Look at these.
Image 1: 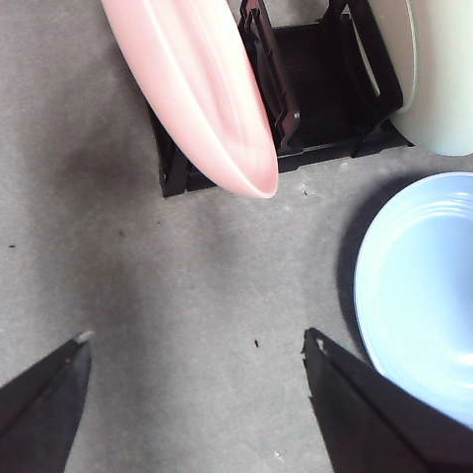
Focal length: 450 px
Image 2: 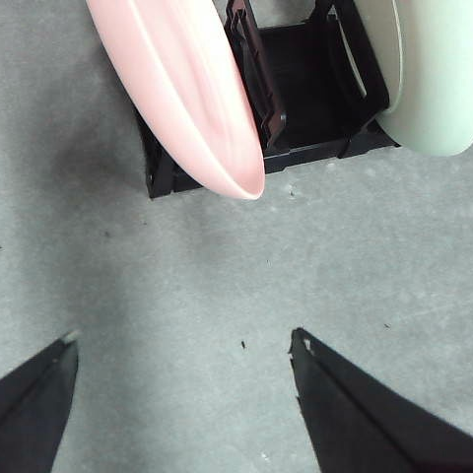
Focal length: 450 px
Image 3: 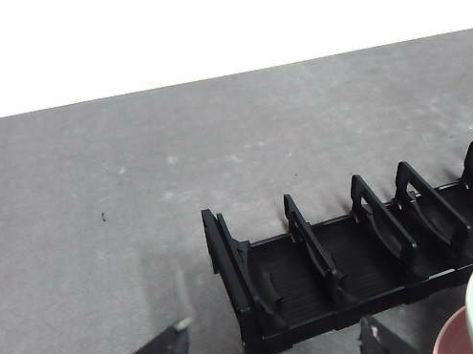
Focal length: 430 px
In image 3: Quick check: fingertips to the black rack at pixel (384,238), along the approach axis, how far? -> about 28.9 cm
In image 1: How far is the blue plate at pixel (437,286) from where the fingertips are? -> about 28.8 cm
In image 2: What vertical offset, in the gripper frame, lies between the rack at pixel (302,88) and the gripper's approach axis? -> up by 5.6 cm
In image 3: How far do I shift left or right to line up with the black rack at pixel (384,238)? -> right by 10.5 cm
